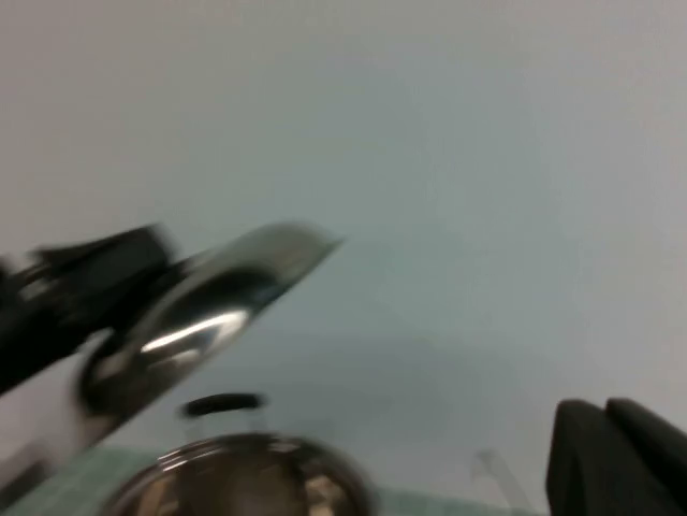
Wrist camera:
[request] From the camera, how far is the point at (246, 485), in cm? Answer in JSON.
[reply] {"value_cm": 61.1}
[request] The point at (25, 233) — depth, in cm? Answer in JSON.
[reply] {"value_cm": 68.7}
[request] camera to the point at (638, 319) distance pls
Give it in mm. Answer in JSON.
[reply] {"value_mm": 559}
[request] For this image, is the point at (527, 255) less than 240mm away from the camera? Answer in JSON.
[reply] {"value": false}
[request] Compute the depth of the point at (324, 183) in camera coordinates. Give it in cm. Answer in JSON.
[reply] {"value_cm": 58.5}
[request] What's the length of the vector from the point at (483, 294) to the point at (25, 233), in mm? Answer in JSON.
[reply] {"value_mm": 473}
